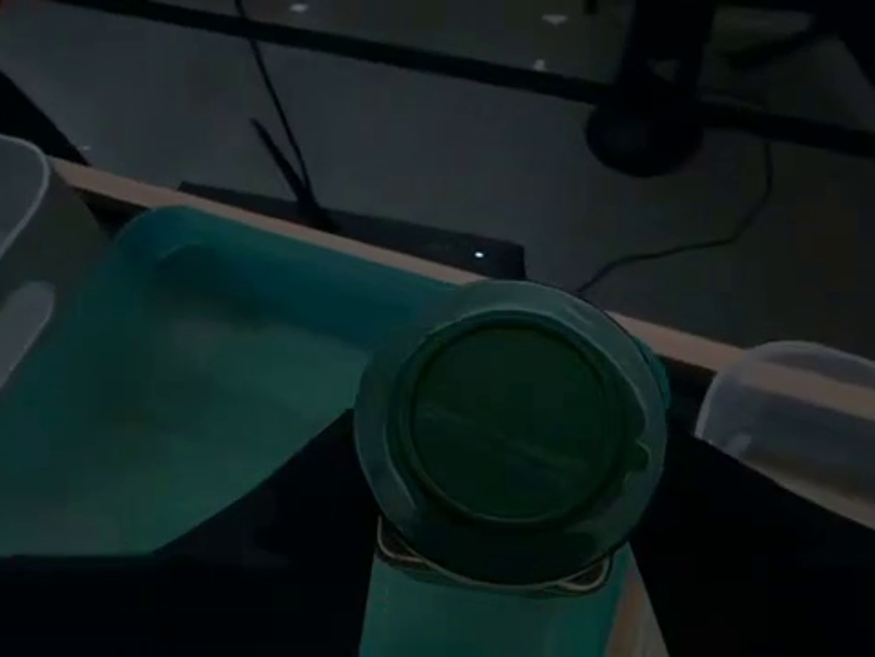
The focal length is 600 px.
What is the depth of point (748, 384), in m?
0.16
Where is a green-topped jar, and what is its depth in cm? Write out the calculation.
Location: (509, 426)
Endpoints: (356, 423), (663, 446)
Span in the image = √((663 − 356)² + (446 − 423)²) = 308 px
True span ≈ 4.4 cm
Depth = focal length × true span ÷ span in the image = 600 × 4.4 ÷ 308 = 8.6 cm
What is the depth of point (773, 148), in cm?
132.4
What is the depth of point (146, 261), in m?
0.21
